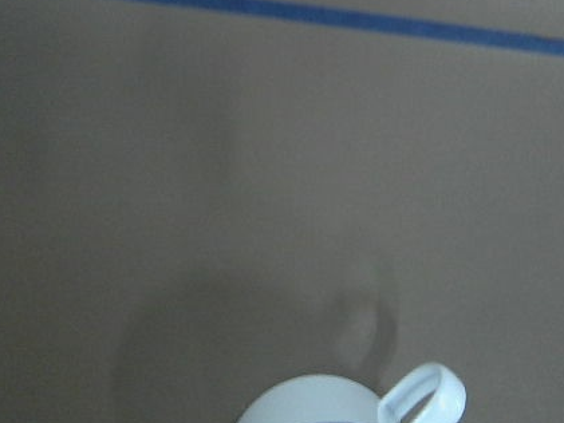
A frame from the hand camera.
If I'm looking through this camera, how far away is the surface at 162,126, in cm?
Looks like 33 centimeters.
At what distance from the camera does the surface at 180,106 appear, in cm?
33 centimeters, roughly.
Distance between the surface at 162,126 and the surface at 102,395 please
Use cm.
About 14 centimeters, straight-line.
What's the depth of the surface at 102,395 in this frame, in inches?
13 inches from the camera.
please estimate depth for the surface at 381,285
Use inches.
Approximately 13 inches.
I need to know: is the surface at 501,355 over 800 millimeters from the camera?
no
